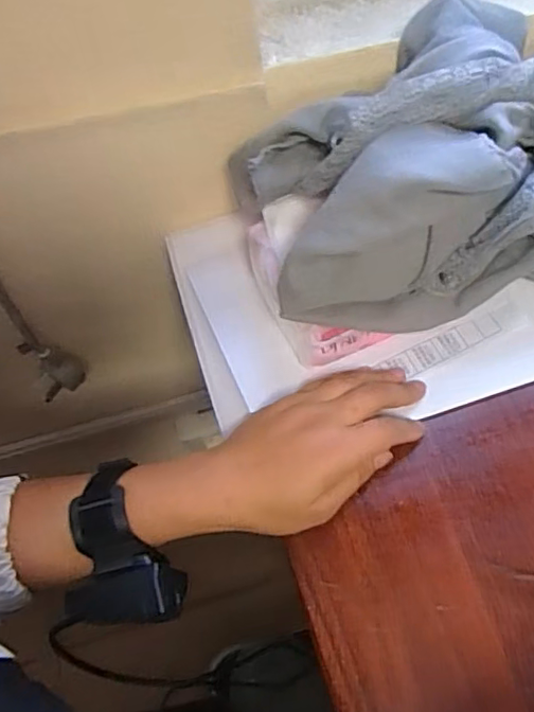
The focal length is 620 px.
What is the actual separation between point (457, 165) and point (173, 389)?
479 millimetres

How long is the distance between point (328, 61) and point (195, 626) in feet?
3.166

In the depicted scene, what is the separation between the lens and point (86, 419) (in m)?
0.747

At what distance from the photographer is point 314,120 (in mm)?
391

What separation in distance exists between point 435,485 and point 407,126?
229 millimetres

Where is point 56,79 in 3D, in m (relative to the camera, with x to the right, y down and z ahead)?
(-0.116, -0.157, 0.374)

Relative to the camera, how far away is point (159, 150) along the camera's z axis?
43.3 centimetres

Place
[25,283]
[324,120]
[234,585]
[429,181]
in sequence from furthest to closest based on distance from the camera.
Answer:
1. [234,585]
2. [25,283]
3. [324,120]
4. [429,181]

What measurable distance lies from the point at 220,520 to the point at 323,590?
7.7 cm

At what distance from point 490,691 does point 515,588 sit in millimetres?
60

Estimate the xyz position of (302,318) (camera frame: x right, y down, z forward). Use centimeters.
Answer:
(2.6, -2.4, 40.3)

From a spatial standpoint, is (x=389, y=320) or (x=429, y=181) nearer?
(x=429, y=181)

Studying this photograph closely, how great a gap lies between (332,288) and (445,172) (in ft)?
0.322

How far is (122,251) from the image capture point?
1.711 ft

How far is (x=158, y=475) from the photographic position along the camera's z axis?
0.403 metres

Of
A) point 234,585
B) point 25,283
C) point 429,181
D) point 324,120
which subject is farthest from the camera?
point 234,585

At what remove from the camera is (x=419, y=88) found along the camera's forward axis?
34.8cm

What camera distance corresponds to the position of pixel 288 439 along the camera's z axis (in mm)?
377

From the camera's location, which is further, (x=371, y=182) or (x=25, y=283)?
(x=25, y=283)

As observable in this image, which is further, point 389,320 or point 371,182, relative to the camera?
point 389,320

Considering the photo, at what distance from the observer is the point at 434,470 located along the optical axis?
1.339 feet

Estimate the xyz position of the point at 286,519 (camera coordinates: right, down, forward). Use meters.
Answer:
(0.014, 0.098, 0.374)

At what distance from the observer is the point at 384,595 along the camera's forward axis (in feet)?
1.241
